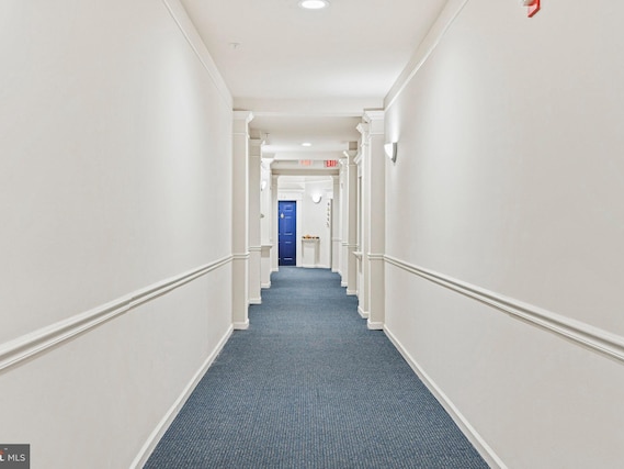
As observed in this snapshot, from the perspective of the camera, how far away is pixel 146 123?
8.48 ft

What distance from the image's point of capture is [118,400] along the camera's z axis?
2212 mm

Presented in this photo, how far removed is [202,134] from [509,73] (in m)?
2.38

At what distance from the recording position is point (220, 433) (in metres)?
3.01

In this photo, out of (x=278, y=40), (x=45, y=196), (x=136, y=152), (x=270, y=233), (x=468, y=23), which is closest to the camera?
(x=45, y=196)

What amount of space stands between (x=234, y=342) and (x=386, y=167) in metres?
2.46

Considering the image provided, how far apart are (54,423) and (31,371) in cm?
24

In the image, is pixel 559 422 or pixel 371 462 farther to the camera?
pixel 371 462

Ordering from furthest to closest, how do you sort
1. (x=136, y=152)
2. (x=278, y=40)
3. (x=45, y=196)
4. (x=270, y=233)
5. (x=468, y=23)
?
(x=270, y=233)
(x=278, y=40)
(x=468, y=23)
(x=136, y=152)
(x=45, y=196)

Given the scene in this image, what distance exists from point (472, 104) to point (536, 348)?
1.41m

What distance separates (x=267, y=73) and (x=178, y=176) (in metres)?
2.17

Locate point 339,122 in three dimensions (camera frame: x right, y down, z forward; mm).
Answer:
(355, -1450, 6966)

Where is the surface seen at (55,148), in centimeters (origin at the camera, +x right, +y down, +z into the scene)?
(-78, -26, 162)

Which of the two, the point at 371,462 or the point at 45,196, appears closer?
the point at 45,196

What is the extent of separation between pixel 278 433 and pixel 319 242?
1272 cm

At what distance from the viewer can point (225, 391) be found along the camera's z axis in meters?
3.80

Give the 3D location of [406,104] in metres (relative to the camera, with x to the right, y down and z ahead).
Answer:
(0.83, -1.15, 4.77)

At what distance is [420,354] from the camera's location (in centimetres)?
419

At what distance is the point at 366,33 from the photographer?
399cm

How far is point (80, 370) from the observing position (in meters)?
1.82

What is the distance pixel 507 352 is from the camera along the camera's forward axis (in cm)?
240

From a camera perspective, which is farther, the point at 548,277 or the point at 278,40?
the point at 278,40

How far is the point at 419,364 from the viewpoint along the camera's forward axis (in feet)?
13.9
